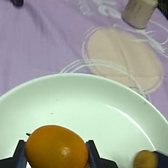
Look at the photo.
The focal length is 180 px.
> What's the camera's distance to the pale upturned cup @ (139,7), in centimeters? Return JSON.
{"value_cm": 37.5}
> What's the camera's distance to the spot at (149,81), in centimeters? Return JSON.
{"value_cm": 30.4}
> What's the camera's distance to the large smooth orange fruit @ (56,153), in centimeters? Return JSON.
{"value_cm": 9.6}
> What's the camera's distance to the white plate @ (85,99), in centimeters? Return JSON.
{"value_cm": 22.5}
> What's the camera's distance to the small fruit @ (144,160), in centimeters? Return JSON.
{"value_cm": 15.7}
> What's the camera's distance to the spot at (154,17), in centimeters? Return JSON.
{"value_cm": 48.4}
